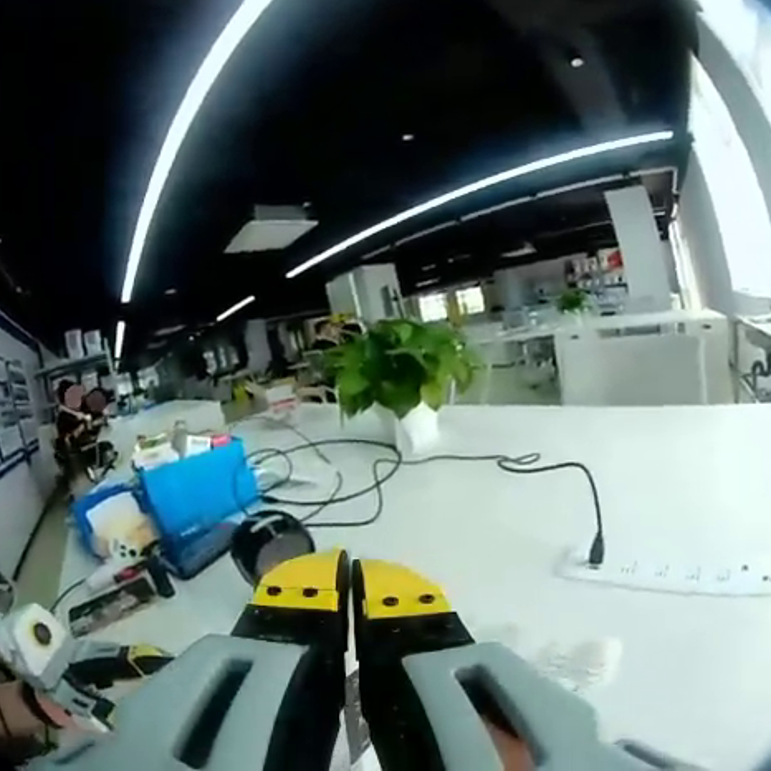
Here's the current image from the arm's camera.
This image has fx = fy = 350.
[request] If you nudge a selection box from the white power strip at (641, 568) to the plant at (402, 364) on this image using arrow keys, do you press left or right?
[reply] left
[request] If the white power strip were turned to face the plant, would it be facing to the left or right in the photo?
[reply] left
[request] Starting at the camera, which would the arm touch after the longer straight move, the white power strip or the plant?
[reply] the plant
[request] If a cord tied at the lens exactly reached the plant, would it be too short for the white power strip?
[reply] no
